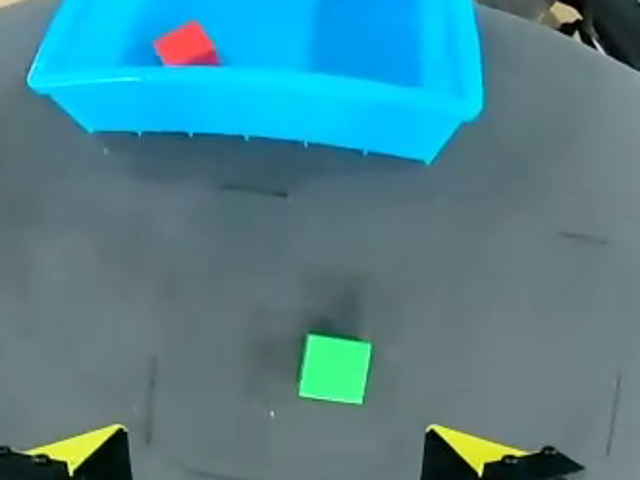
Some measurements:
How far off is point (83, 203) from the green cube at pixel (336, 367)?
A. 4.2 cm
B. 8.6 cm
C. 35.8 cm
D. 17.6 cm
D. 17.6 cm
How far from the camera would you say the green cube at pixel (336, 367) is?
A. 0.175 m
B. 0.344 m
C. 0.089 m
A. 0.175 m
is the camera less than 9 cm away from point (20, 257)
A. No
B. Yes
A. No
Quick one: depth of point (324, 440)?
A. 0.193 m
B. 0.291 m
A. 0.193 m
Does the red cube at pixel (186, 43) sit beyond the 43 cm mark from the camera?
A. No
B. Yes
A. No
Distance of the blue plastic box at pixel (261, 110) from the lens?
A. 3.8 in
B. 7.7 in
B. 7.7 in
